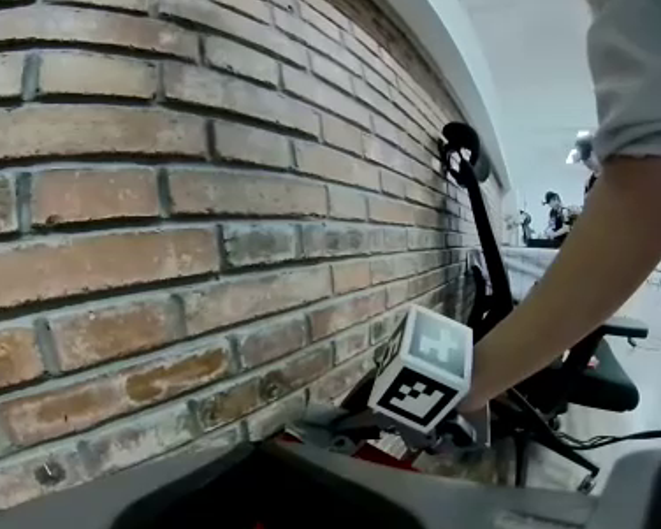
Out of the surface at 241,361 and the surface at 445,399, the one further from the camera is the surface at 241,361.
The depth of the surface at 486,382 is 9.1 inches.
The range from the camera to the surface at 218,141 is 10.2 inches.
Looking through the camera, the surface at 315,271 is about 15.0 inches away.
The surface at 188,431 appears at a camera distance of 8.4 inches.
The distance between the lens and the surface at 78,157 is 5.9 inches.
